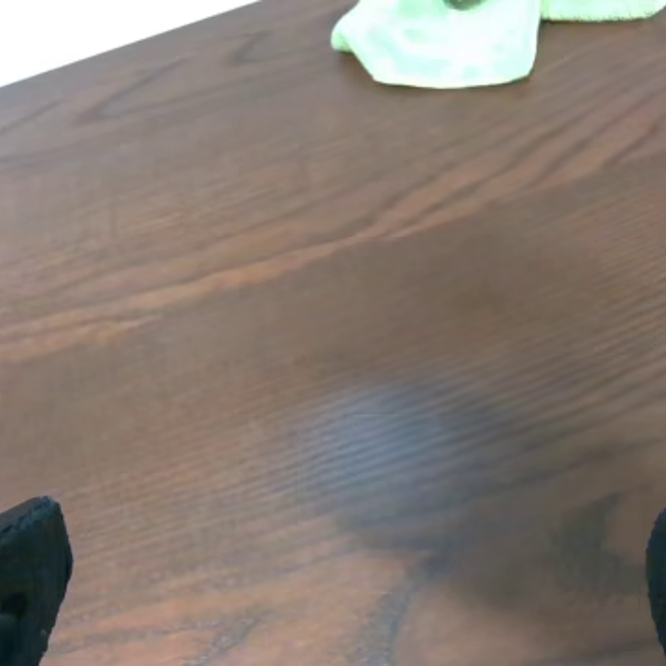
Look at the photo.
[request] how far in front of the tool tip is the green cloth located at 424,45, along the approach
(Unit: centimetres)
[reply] 41.9
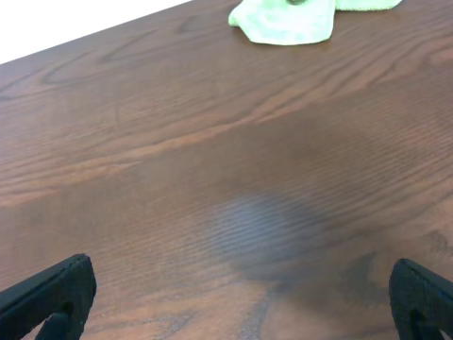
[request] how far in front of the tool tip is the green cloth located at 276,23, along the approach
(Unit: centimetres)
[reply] 41.9
